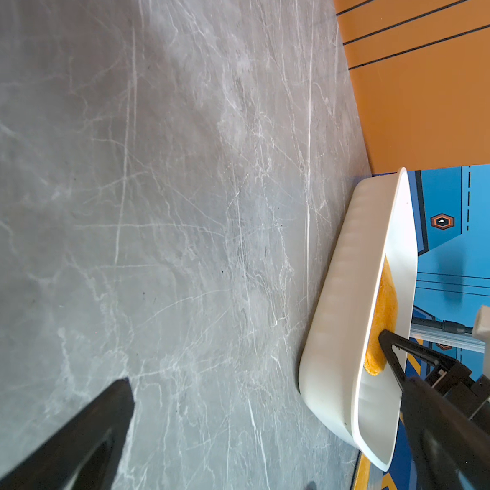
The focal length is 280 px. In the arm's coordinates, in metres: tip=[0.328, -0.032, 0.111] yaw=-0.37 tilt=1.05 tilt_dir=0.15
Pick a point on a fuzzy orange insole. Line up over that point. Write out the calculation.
Fuzzy orange insole: pixel (385, 315)
Where the gripper would land: (118, 335)
Error right in the picture: about 0.300 m
Error up in the picture: about -0.052 m, after correcting for the viewing angle (in raw pixels, the point is above the landing spot)
Picture right, in the arm's axes = (cos(yaw), sin(yaw)) = (cos(-0.37), sin(-0.37)) = (0.932, -0.362)
Picture up, in the arm's axes = (-sin(yaw), cos(yaw)) = (0.362, 0.932)
Move = error right * picture right + error up * picture up = 0.300 * (0.932, -0.362) + (-0.052) * (0.362, 0.932) = (0.261, -0.157) m
New position = tip + move = (0.328, -0.032) + (0.261, -0.157) = (0.589, -0.189) m
Distance to move = sqrt(0.261^2 + (-0.157)^2) = 0.305 m
Lined up to begin with (within 0.02 m)? 0.305 >= 0.02, so no
